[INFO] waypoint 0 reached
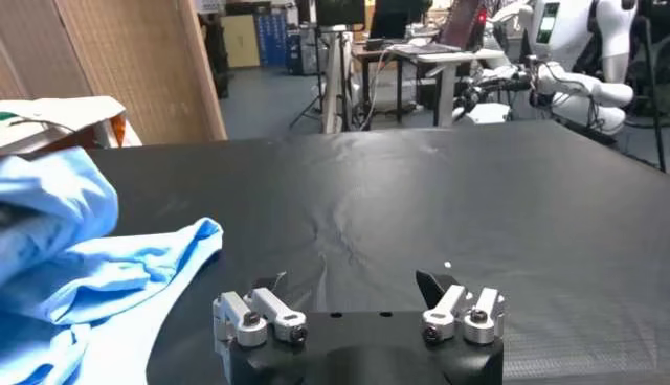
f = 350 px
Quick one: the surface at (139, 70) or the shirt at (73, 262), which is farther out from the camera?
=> The surface at (139, 70)
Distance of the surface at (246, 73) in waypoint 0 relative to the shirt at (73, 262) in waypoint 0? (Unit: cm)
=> Approximately 668.8 cm
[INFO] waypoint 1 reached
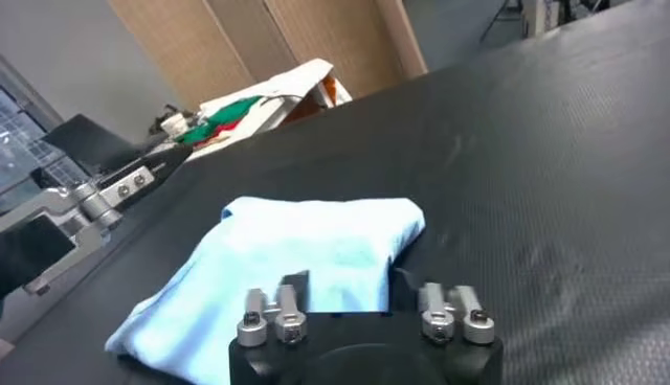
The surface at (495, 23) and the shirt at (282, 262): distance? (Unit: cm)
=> Approximately 356.4 cm
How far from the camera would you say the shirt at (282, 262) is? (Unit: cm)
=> Approximately 26.5 cm
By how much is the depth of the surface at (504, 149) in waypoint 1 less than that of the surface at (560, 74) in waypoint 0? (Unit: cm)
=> 95.1 cm
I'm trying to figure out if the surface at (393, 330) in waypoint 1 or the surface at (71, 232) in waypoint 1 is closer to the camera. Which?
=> The surface at (393, 330) in waypoint 1
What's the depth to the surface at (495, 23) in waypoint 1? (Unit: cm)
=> Approximately 307.7 cm
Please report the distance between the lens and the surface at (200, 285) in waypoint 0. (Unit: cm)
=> Approximately 30.0 cm
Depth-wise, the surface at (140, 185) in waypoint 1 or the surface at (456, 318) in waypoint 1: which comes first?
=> The surface at (456, 318) in waypoint 1
